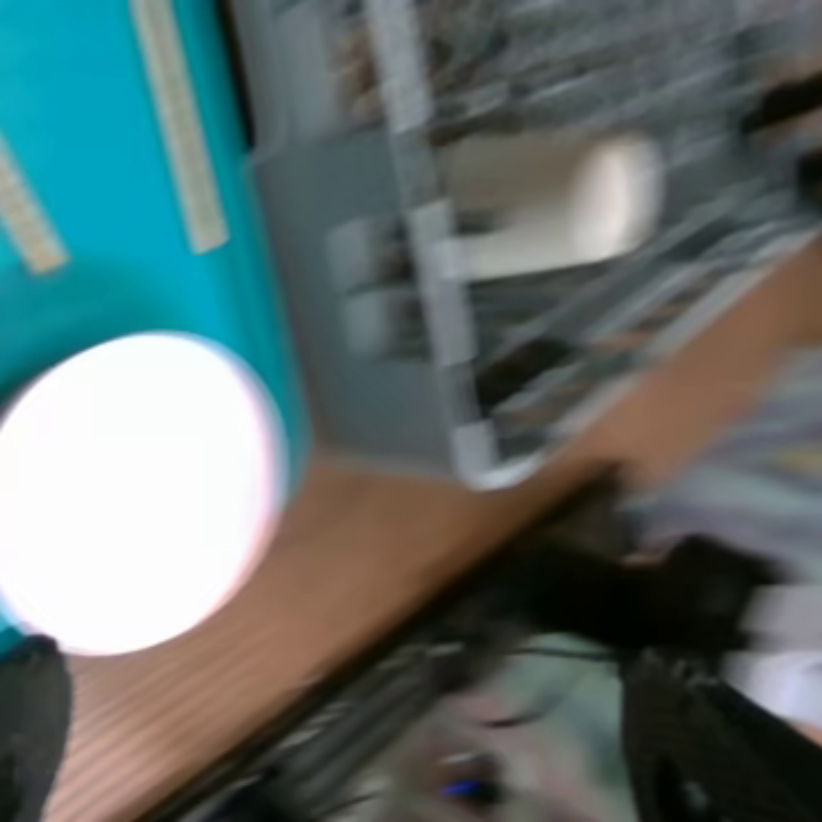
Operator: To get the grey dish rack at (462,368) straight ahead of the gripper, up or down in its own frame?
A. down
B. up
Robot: A. down
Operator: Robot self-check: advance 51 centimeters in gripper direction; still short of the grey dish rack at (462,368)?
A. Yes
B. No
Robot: B. No
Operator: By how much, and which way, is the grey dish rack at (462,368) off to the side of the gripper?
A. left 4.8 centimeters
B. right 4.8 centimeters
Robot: B. right 4.8 centimeters
